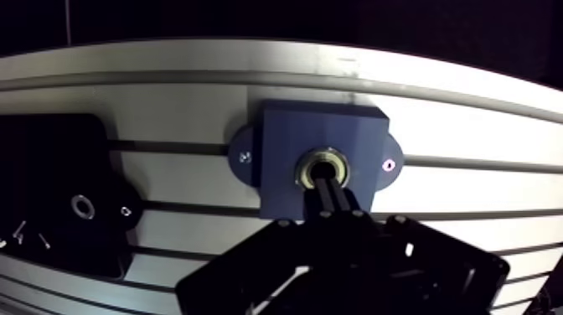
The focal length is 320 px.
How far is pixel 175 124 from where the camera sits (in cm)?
20.9

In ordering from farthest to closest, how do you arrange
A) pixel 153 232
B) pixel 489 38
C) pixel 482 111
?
1. pixel 153 232
2. pixel 482 111
3. pixel 489 38

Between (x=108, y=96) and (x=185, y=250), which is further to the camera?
(x=185, y=250)

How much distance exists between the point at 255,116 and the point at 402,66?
10.2cm

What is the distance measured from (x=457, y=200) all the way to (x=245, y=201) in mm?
173

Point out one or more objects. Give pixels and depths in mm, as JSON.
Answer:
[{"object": "blue housing", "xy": [323, 126], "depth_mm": 183}]

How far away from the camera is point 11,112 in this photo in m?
0.206

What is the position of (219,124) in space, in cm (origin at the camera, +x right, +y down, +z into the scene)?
(-3.3, -2.4, 20.9)

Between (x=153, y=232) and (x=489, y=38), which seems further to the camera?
(x=153, y=232)

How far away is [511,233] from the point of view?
0.250m

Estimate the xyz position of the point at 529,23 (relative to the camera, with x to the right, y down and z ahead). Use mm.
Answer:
(199, -105, 168)

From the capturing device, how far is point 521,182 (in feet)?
0.737

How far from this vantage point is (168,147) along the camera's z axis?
0.731 feet

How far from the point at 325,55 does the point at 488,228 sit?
0.223 metres

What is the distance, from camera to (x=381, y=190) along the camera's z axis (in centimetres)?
21.7

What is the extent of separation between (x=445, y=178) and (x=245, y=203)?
156mm

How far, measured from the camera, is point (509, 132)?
0.672ft

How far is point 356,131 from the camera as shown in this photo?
0.601 ft
